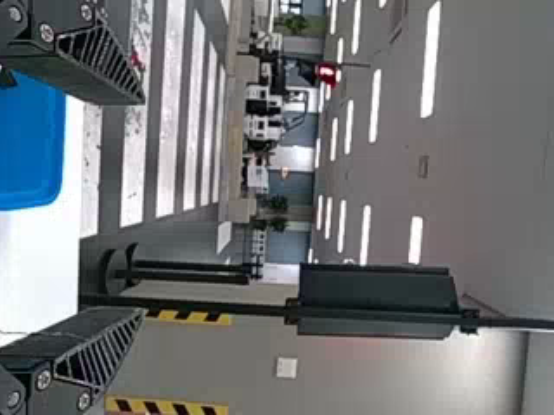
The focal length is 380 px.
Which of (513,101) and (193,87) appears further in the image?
(193,87)

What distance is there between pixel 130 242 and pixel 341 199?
261.44 inches

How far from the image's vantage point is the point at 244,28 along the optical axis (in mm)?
6904

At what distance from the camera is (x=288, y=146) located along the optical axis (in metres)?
12.129

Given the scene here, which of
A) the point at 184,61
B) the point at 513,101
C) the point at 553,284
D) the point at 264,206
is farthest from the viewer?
the point at 264,206

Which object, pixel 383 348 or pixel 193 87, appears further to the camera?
pixel 193 87

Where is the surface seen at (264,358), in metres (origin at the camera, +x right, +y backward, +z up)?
(-0.082, -2.374, -0.962)

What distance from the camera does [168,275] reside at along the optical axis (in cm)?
237.5

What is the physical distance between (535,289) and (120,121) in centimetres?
283.6

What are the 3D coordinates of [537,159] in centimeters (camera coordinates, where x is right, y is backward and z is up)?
(168.8, -240.2, 30.9)

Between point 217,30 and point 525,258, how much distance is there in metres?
4.793

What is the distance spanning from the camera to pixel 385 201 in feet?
18.606

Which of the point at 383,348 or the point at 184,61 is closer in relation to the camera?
the point at 383,348

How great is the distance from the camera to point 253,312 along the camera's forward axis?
1620mm

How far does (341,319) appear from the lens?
161.6cm

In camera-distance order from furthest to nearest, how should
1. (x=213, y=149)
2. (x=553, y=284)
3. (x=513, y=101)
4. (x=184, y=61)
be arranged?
(x=213, y=149), (x=184, y=61), (x=513, y=101), (x=553, y=284)

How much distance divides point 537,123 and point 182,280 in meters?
2.514

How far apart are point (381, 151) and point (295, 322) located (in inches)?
195.24

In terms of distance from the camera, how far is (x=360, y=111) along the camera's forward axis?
7.630 m

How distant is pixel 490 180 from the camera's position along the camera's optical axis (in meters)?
2.929

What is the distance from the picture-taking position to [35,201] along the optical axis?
33.1 centimetres

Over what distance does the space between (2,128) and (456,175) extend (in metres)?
3.736

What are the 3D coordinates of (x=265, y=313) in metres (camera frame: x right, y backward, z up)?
(-0.048, -1.617, -0.460)
